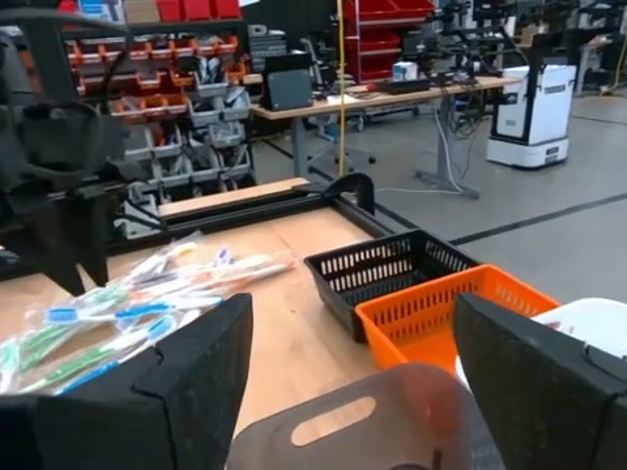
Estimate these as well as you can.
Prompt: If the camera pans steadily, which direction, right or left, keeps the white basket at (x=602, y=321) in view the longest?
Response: right

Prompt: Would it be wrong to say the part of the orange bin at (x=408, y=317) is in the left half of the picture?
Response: yes

